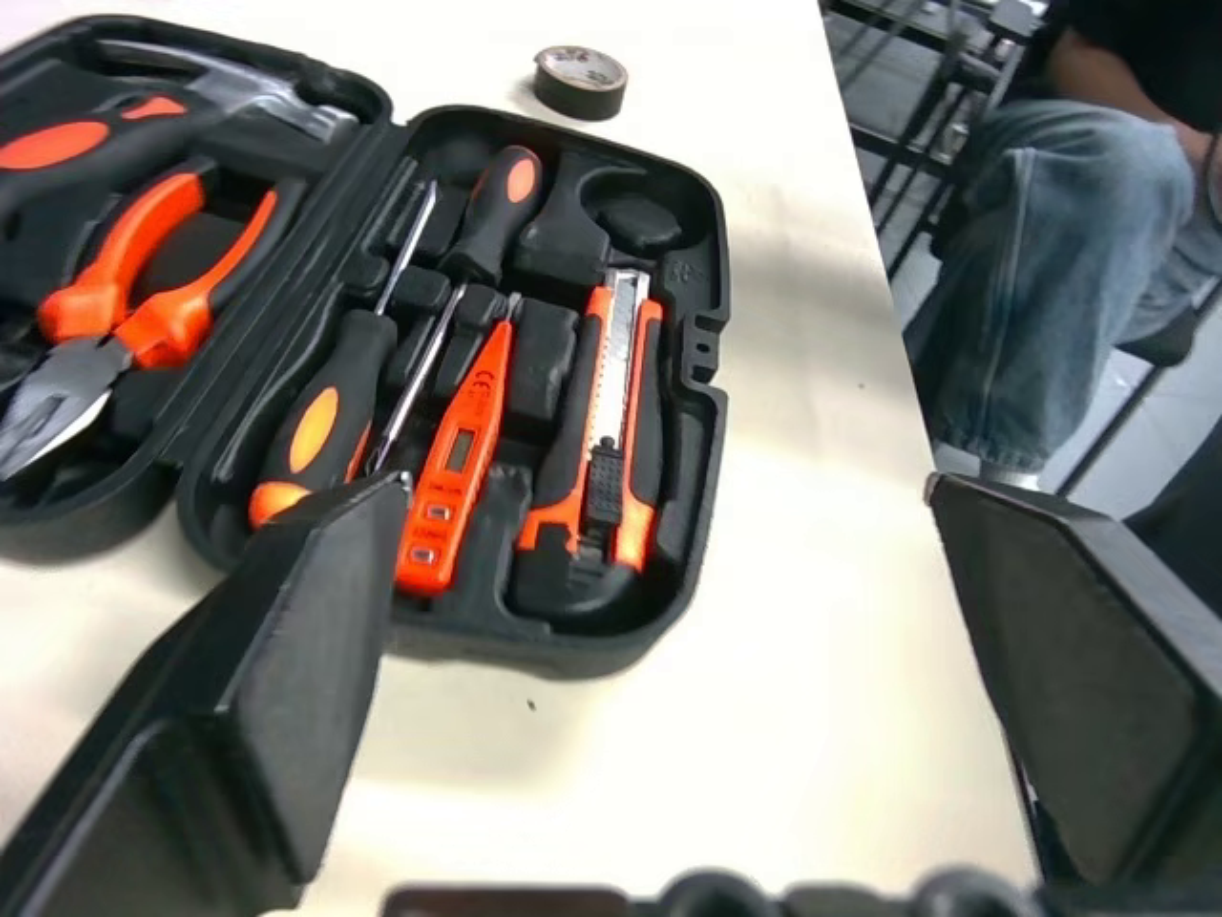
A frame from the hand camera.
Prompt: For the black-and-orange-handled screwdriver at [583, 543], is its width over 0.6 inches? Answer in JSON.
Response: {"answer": true}

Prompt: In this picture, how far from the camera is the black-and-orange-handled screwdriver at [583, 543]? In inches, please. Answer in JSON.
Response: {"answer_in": 8.5}

